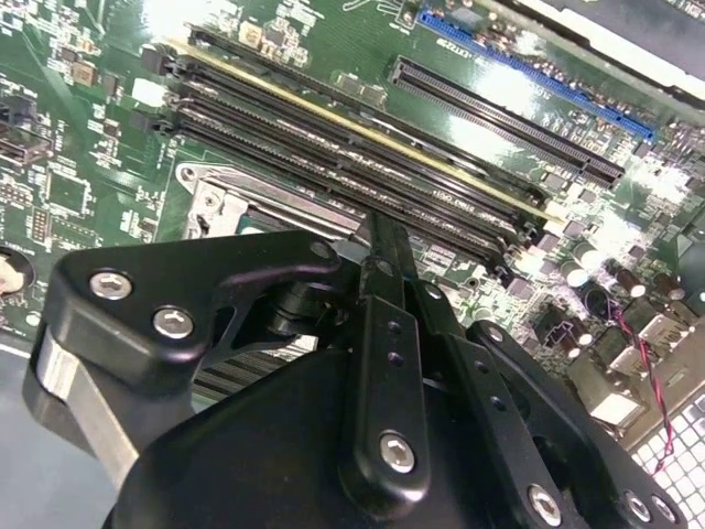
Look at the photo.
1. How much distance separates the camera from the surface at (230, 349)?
9.9cm
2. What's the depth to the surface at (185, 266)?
8.3cm
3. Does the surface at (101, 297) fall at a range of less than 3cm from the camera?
No
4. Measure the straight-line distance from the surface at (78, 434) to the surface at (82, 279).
2.9cm
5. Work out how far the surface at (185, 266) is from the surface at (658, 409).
19.4cm
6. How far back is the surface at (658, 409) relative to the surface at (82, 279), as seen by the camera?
10.9cm
